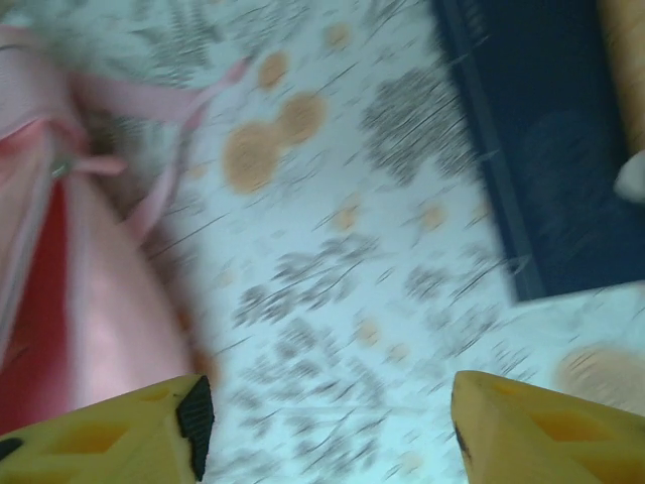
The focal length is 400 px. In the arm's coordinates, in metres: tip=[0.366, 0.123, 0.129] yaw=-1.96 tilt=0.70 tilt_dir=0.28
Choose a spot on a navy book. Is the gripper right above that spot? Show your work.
Navy book: pixel (544, 151)
Spot straight below the gripper: (436, 331)
Offset right in the image: about 0.052 m
Offset up in the image: about 0.079 m
Image right, in the arm's axes = (cos(yaw), sin(yaw)) = (cos(-1.96), sin(-1.96)) = (-0.379, -0.925)
Image up, in the arm's axes = (-sin(yaw), cos(yaw)) = (0.925, -0.379)
Move = offset right * image right + offset up * image up = 0.052 * (-0.379, -0.925) + 0.079 * (0.925, -0.379) = (0.053, -0.078) m
New position = tip + move = (0.366, 0.123) + (0.053, -0.078) = (0.419, 0.045) m
Length of the move = sqrt(0.053^2 + (-0.078)^2) = 0.094 m
Lined up (within 0.02 m)? 0.094 >= 0.02, so no
